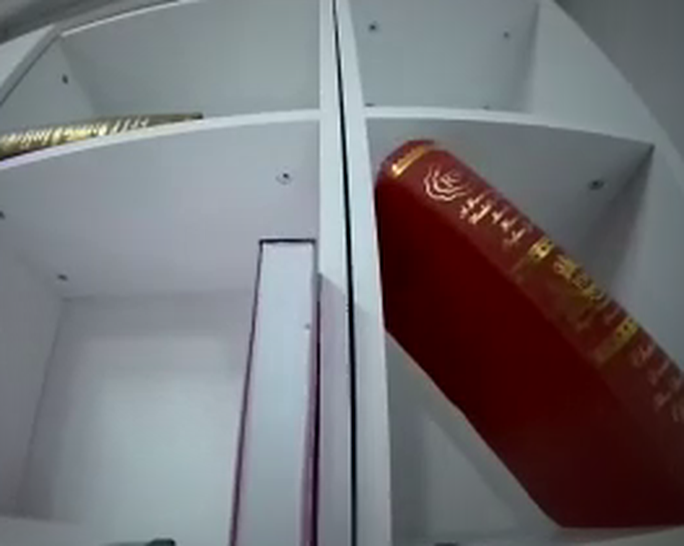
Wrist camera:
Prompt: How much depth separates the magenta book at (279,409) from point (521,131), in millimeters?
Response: The front-to-back separation from the magenta book at (279,409) back to point (521,131) is 159 millimetres.

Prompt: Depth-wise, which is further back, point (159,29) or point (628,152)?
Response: In terms of distance to the camera, between point (159,29) and point (628,152) the larger belongs to point (159,29).

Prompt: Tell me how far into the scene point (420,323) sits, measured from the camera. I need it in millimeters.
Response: The image puts point (420,323) at a depth of 302 millimetres.

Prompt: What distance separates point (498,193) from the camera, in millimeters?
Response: The camera sees point (498,193) at a depth of 231 millimetres.

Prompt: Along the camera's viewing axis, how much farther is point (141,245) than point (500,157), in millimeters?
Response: Point (141,245) sits deeper in the scene than point (500,157), by 83 millimetres.

